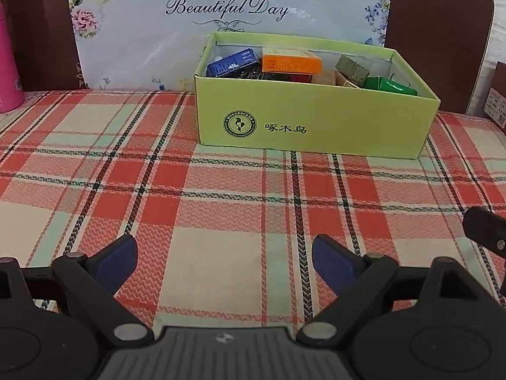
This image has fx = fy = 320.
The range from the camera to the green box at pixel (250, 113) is 34 cm.
